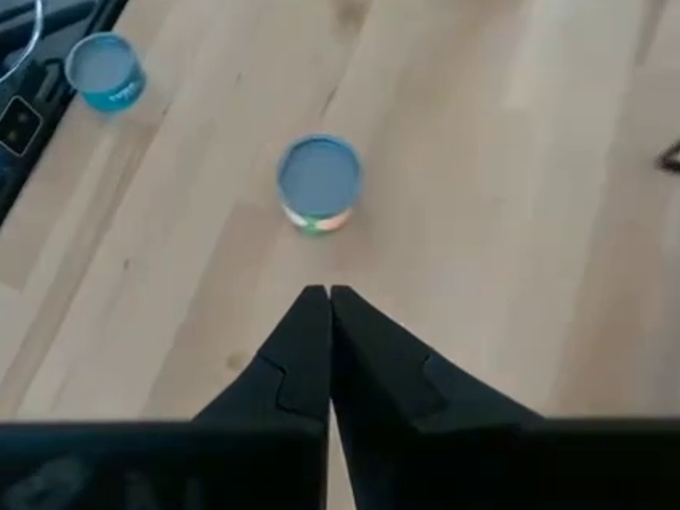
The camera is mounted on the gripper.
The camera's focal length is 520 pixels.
Measure the width of the teal can at 106,76 from the image. [cm] A rough figure will do. Use a full sentence.
To fit around the teal can at 106,76, the fingers should spread 7 cm.
